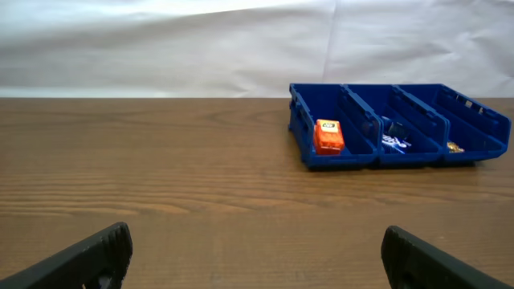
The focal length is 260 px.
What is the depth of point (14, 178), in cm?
35.6
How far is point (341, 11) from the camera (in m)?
0.514
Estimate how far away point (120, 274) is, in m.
0.094
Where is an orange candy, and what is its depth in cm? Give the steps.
Location: (329, 141)
Opposite edges: (314, 136), (342, 136)
Apparent span = 342 - 314 = 28 px
Physical span ≈ 4.1 cm
Depth = focal length × physical span / apparent span = 260 × 4.1 / 28 = 38.1 cm
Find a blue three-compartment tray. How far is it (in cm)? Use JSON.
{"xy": [322, 99], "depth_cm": 47.8}
